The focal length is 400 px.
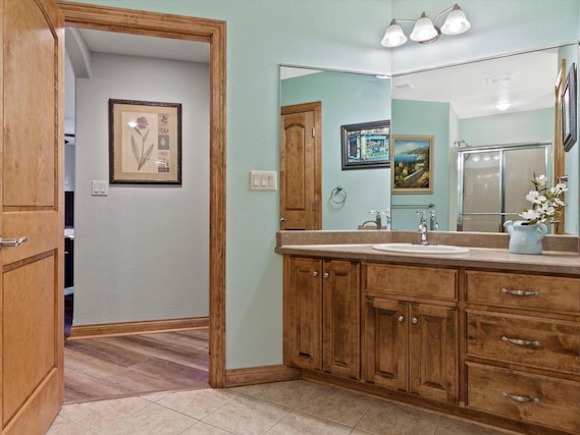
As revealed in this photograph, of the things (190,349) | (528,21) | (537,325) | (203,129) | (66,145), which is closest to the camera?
(537,325)

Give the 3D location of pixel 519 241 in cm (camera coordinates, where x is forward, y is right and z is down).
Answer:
(206, 118, 13)

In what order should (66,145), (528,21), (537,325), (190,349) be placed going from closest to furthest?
(537,325), (528,21), (190,349), (66,145)

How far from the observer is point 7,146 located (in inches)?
56.1

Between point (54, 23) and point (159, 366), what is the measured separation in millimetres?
2097

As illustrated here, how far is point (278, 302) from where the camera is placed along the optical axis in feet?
7.97

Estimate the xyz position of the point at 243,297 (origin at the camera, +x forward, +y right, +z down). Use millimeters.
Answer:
(2369, -281, 481)

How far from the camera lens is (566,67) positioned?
2.14 metres

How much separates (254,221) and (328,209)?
50cm

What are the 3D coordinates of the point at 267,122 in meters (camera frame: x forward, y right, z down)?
(2.42, -0.14, -0.58)

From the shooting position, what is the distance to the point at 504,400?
178 centimetres

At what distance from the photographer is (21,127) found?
5.06 ft

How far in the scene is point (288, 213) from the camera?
2467mm

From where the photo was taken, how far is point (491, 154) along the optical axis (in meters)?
2.36

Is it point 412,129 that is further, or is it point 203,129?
point 203,129

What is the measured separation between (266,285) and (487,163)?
4.94 ft

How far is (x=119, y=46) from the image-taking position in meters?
3.22

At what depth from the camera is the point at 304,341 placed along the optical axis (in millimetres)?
2346

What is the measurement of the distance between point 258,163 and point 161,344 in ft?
5.67

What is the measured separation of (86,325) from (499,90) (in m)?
3.50

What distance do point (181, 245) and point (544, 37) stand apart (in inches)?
119

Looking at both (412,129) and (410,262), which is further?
(412,129)

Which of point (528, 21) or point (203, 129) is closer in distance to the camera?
point (528, 21)
